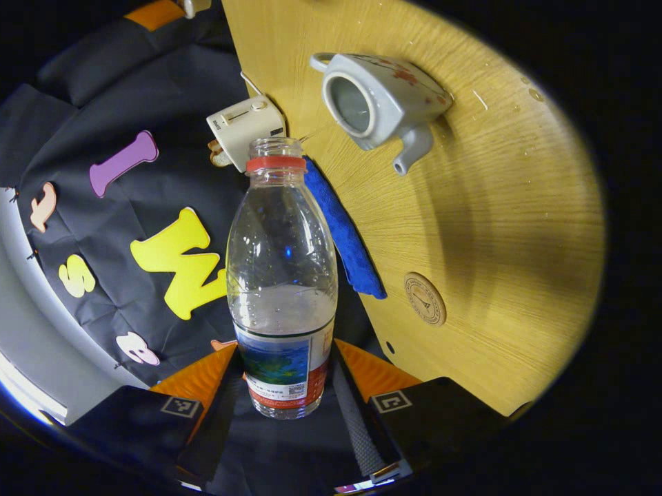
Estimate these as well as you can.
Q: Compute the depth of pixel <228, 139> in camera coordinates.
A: Approximately 33.3 centimetres
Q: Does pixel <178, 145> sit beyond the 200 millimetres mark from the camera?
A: Yes
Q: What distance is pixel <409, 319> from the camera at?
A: Approximately 42.8 centimetres
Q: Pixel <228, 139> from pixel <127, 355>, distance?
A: Approximately 109.1 centimetres
